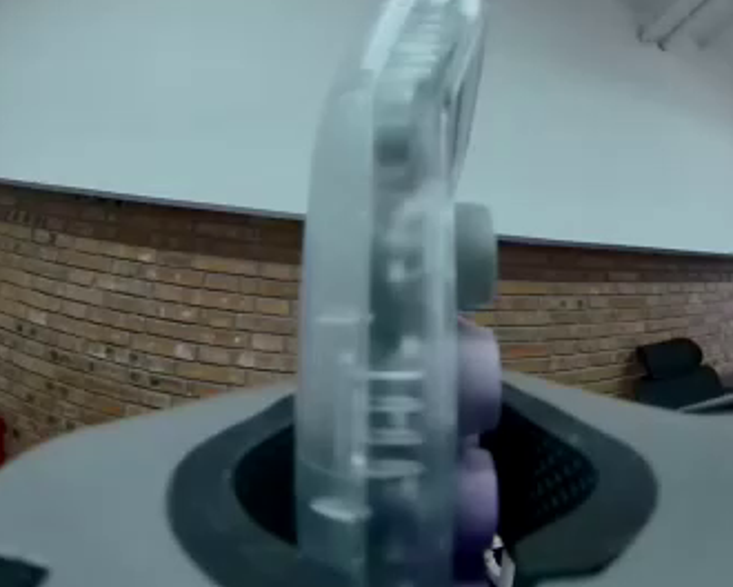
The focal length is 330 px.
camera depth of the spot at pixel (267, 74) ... 976 mm.
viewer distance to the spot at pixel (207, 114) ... 951 mm.
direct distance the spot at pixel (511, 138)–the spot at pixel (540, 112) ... 220 mm.
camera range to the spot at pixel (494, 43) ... 1083 mm.
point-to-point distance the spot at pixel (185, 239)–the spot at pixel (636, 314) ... 1830 mm.
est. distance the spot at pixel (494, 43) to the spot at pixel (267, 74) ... 951 mm.
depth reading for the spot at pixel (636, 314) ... 1242 mm.
